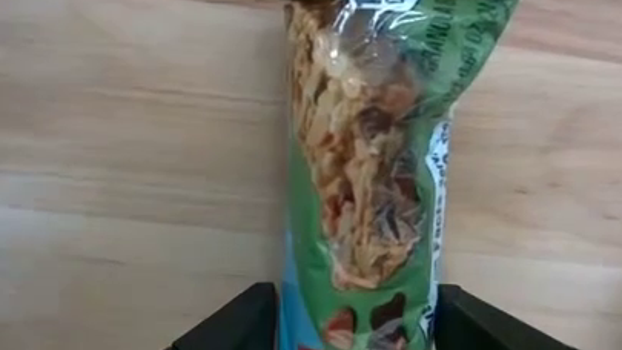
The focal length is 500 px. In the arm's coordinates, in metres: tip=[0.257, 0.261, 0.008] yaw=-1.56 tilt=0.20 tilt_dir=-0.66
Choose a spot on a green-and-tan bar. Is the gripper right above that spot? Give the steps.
Green-and-tan bar: at (375, 214)
Spot straight below the gripper: (354, 304)
Error right in the image ~ -0.003 m
Error up in the image ~ 0.025 m
Image right, in the arm's axes = (cos(yaw), sin(yaw)) = (cos(-1.56), sin(-1.56)) = (0.011, -1.000)
Image up, in the arm's axes = (-sin(yaw), cos(yaw)) = (1.000, 0.011)
Move = error right * image right + error up * image up = -0.003 * (0.011, -1.000) + 0.025 * (1.000, 0.011) = (0.025, 0.003) m
Target = tip + move = (0.257, 0.261) + (0.025, 0.003) = (0.282, 0.264) m
Length of the move = sqrt(0.025**2 + 0.003**2) = 0.025 m
Lined up (within 0.02 m)? 0.025 >= 0.02, so no
